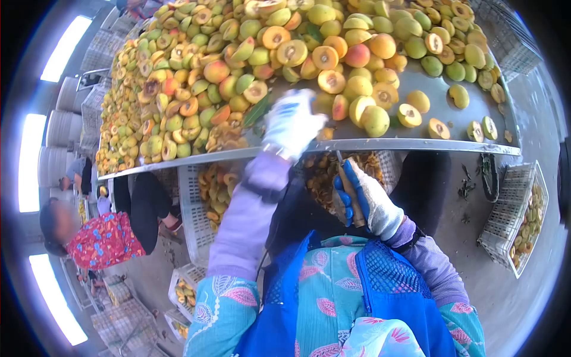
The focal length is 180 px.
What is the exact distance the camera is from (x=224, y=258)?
25.5 centimetres

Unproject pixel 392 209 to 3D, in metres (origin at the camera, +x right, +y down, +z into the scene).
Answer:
(0.154, 0.041, 0.255)

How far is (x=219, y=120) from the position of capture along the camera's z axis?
1.433 feet

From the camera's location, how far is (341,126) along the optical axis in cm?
39.2

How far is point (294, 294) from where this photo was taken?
177 millimetres

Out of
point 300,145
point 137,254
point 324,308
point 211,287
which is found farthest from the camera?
point 137,254

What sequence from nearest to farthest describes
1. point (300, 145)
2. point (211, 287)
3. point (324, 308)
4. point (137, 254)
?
point (324, 308)
point (211, 287)
point (300, 145)
point (137, 254)

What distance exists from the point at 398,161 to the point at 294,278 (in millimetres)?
434

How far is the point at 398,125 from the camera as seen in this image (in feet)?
1.138

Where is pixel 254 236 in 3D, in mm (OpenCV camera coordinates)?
(-62, 85, 280)

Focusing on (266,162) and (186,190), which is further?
(186,190)

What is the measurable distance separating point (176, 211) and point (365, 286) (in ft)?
3.598

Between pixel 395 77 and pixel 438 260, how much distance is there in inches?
15.33

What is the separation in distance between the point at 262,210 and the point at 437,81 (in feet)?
1.717

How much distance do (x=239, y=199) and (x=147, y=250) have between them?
1.027 metres

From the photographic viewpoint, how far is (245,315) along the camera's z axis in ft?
0.626

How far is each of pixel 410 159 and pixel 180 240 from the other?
4.408 ft

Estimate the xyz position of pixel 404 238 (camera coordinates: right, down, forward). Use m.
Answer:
(0.179, 0.090, 0.246)

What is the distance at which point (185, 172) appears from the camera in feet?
2.327

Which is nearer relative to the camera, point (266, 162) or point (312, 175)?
point (266, 162)

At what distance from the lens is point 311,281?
8.91 inches

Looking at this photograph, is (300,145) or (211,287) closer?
(211,287)

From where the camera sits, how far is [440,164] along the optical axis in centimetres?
32.2
